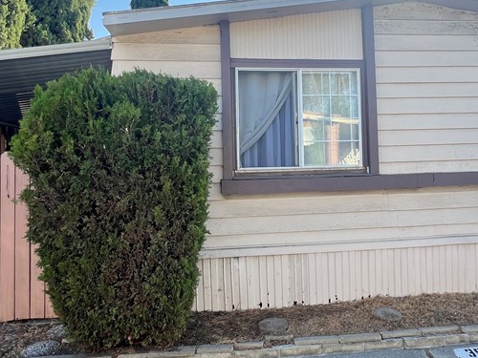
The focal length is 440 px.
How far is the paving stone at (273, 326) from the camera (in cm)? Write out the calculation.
Endpoints: (258, 326), (288, 326)
Real span ≈ 32.0 cm
Span in pixels = 288 - 258 = 30 px
Depth = focal length * real span / span in pixels = 440 * 32.0 / 30 = 469.3 cm
